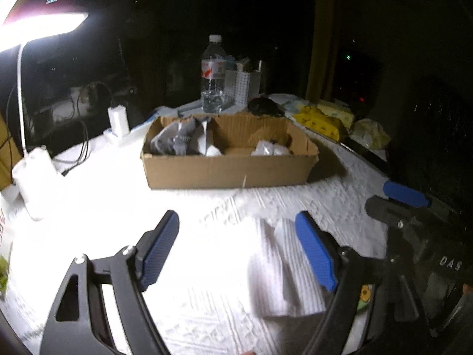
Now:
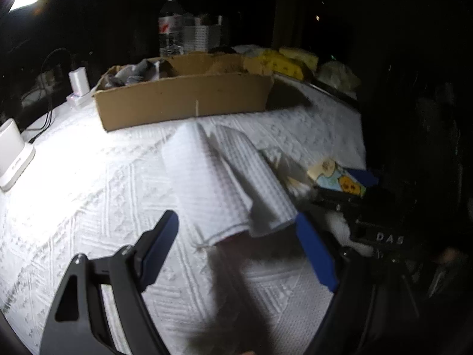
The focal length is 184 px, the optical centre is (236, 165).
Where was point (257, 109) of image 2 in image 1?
[298, 182]
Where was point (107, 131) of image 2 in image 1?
[152, 189]
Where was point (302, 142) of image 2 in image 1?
[336, 220]
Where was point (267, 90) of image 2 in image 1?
[310, 167]
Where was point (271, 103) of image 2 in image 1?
[311, 175]
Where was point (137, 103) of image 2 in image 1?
[187, 172]
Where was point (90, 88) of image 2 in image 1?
[130, 129]
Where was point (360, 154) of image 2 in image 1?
[383, 229]
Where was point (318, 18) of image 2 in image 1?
[348, 58]
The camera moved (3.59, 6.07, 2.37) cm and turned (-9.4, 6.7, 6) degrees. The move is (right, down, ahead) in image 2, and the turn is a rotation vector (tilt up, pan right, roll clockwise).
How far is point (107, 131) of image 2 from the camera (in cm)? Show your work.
In image 1: (152, 189)
Lens distortion: too large to triangulate
Estimated depth ≈ 22.3 cm
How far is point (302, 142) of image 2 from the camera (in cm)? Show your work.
In image 1: (336, 220)
Lens distortion: too large to triangulate
Estimated depth ≈ 24.9 cm
